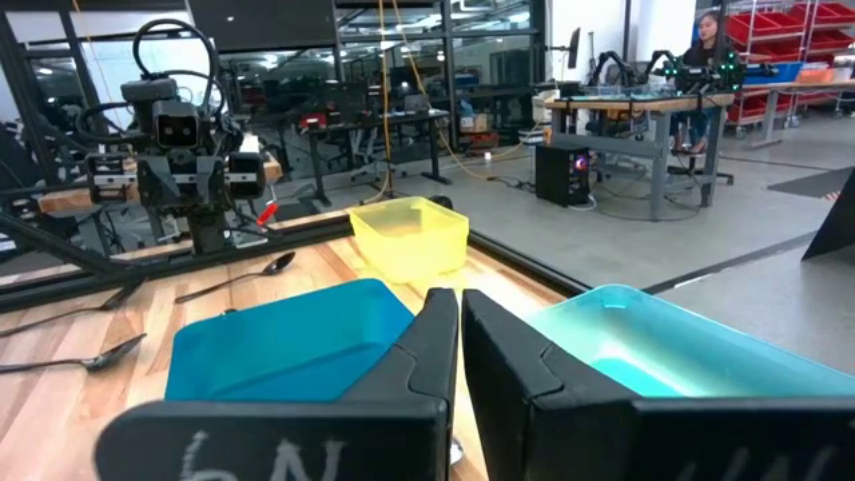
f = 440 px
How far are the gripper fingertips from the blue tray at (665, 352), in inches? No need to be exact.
12 in

